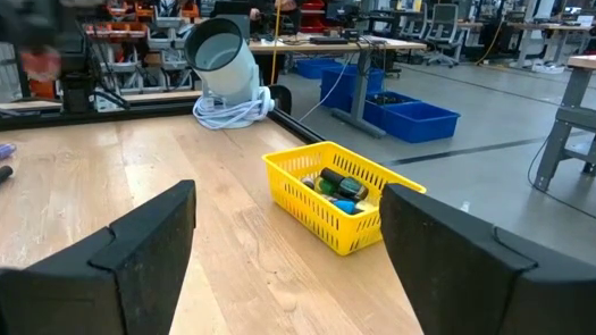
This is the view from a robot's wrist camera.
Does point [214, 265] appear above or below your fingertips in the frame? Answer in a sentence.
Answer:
In the frame, point [214, 265] is below the fingertips.
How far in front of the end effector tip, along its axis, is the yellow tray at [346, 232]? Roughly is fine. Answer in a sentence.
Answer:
It's 193 mm.
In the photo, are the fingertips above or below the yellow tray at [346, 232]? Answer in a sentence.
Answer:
In the photo, the fingertips are above the yellow tray at [346, 232].
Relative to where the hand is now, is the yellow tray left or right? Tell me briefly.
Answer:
Right, that's it.
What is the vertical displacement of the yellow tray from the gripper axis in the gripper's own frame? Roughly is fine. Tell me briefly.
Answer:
152 mm down relative to the gripper axis.
